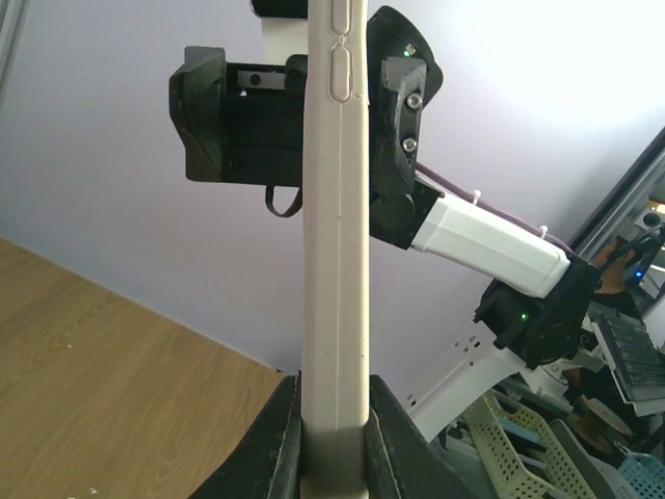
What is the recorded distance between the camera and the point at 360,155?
7.7 centimetres

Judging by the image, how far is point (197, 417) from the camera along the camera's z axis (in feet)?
1.91

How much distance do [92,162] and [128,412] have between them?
0.43 m

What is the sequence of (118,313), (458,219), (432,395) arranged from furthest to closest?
1. (118,313)
2. (432,395)
3. (458,219)

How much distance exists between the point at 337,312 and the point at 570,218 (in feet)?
2.62

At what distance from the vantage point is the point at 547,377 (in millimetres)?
1338

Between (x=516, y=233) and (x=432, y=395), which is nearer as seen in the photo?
(x=516, y=233)

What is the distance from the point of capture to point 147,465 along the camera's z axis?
18.94 inches

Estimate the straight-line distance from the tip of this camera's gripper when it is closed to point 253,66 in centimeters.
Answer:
19.5

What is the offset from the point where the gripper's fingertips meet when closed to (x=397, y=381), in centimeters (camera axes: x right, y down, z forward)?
(13.8, 23.2, 75.7)

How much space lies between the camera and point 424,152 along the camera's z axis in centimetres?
69.4

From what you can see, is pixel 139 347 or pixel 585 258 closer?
pixel 139 347

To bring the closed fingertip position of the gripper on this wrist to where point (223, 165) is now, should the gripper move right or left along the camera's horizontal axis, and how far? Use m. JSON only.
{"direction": "left", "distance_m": 0.057}

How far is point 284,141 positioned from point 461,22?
55.1cm

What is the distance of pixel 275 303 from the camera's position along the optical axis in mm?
793

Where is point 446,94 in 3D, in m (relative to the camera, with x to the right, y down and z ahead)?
(0.188, -0.261, 0.663)

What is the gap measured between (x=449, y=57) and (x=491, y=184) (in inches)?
8.82

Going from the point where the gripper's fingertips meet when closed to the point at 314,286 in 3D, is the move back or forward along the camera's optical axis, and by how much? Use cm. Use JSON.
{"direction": "back", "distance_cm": 2.1}

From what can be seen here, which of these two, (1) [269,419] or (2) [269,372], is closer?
(1) [269,419]

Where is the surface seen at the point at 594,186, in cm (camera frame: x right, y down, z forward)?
(46.9, -12.0, 71.8)

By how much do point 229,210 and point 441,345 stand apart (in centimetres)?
49.0

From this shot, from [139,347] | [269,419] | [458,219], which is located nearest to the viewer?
[269,419]

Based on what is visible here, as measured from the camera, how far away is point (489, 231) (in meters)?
0.37

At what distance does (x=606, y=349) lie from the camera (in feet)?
2.19

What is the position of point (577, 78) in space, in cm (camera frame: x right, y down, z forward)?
(40.1, -28.6, 65.8)

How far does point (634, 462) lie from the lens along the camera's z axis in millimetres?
1163

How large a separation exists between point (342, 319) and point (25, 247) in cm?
88.6
